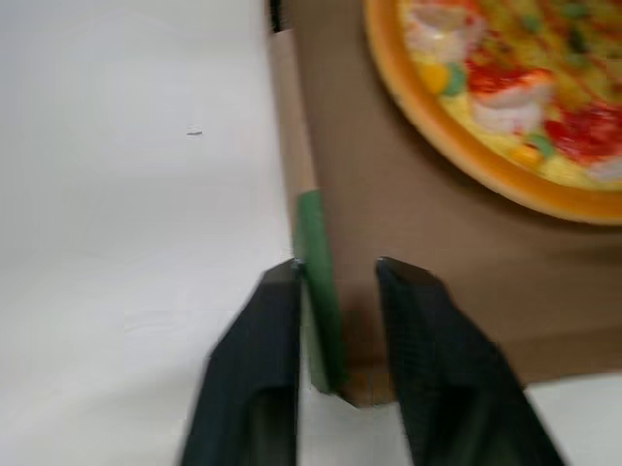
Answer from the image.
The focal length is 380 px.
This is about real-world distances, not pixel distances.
range the point at (382, 292) to the point at (594, 124): 119 millimeters
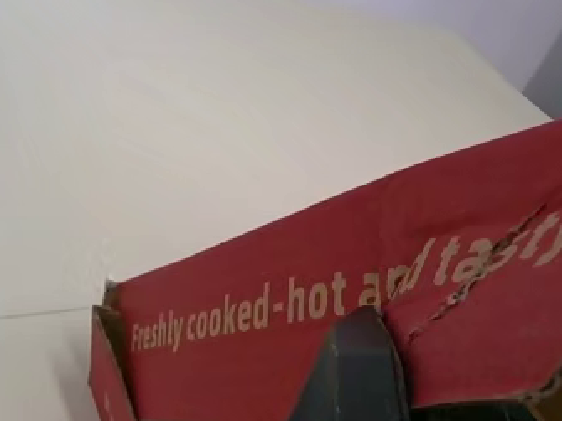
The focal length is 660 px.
range the point at (245, 272) to the point at (544, 225): 79 millimeters
